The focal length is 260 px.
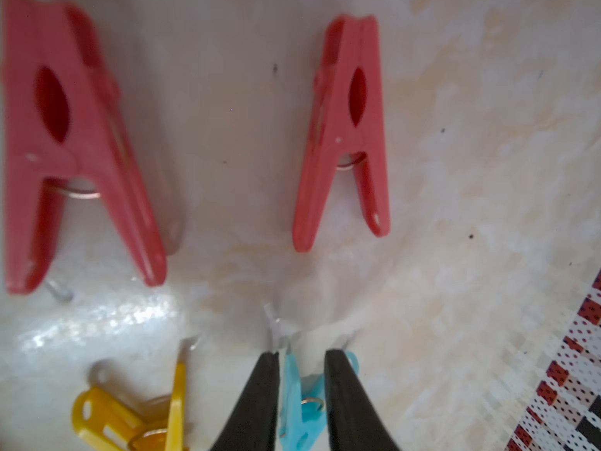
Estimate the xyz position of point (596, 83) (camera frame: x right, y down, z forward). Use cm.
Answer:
(11.4, -5.1, 10.1)

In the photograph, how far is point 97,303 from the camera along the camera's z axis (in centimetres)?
7.2

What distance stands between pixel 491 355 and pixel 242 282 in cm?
17.0

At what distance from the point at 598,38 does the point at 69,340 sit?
0.196 meters

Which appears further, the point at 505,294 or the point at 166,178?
the point at 505,294

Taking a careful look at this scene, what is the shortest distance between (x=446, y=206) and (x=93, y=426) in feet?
0.446

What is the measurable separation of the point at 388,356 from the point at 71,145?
0.452 feet

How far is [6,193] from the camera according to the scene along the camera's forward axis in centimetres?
4.8

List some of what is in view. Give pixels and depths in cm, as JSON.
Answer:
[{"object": "teal clothespin", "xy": [290, 382], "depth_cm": 10.2}]

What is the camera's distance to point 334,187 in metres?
0.081

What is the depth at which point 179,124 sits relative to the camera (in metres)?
0.062

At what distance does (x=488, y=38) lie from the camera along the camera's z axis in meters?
0.079

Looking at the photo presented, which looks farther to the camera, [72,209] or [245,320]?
[245,320]

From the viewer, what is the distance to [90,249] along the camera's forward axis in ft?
0.218

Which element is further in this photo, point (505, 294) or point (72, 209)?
point (505, 294)

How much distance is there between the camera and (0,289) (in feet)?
0.208

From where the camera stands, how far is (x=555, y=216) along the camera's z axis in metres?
0.128

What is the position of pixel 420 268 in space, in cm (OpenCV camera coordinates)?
(5.0, 1.6, 11.0)
